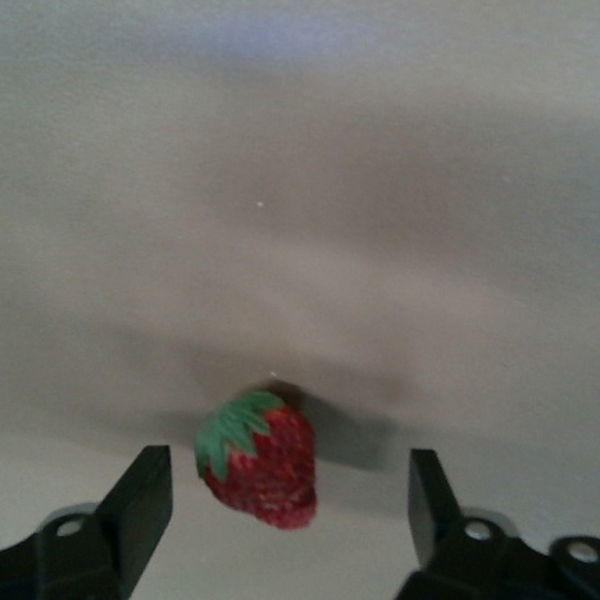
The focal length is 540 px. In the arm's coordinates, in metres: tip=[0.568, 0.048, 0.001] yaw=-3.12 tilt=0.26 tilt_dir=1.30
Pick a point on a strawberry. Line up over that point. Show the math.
Strawberry: pixel (260, 457)
Where the gripper would land: (294, 470)
Offset right in the picture ≈ -0.007 m
Offset up in the picture ≈ 0.018 m
Picture right, in the arm's axes = (cos(yaw), sin(yaw)) = (cos(-3.12), sin(-3.12)) = (-1.000, -0.022)
Picture up, in the arm's axes = (-sin(yaw), cos(yaw)) = (0.022, -1.000)
Move = offset right · picture right + offset up · picture up = -0.007 · (-1.000, -0.022) + 0.018 · (0.022, -1.000) = (0.007, -0.018) m
New position = tip + move = (0.568, 0.048) + (0.007, -0.018) = (0.575, 0.030) m
Distance to move = √(0.007² + (-0.018)²) = 0.019 m
Lined up already (within 0.02 m)? 0.019 < 0.02, so yes
